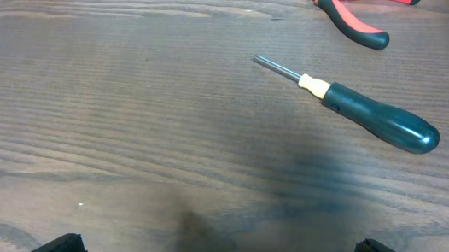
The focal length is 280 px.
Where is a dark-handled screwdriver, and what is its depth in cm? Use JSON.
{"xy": [393, 123], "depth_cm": 18.0}
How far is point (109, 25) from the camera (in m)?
0.29
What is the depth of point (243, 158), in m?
0.20
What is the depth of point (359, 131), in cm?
19.7
